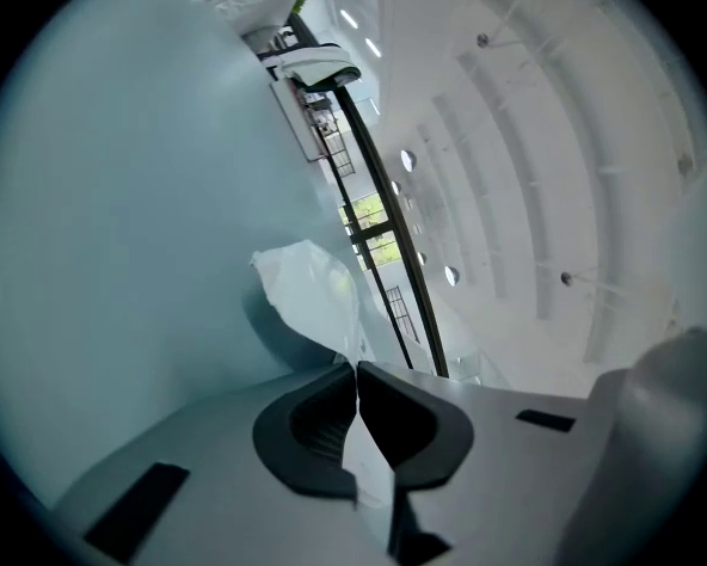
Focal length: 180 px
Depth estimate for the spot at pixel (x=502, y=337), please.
about 3.29 m

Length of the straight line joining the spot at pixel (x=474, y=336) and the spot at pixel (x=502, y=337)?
about 0.67 m

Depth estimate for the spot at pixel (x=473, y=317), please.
about 4.32 m

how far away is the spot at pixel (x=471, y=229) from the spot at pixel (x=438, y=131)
about 2.82 m

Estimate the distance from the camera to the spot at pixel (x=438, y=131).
about 3.55 m

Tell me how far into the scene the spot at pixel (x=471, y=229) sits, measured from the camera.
about 4.42 m

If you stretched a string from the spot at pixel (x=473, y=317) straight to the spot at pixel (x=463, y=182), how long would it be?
about 3.60 m

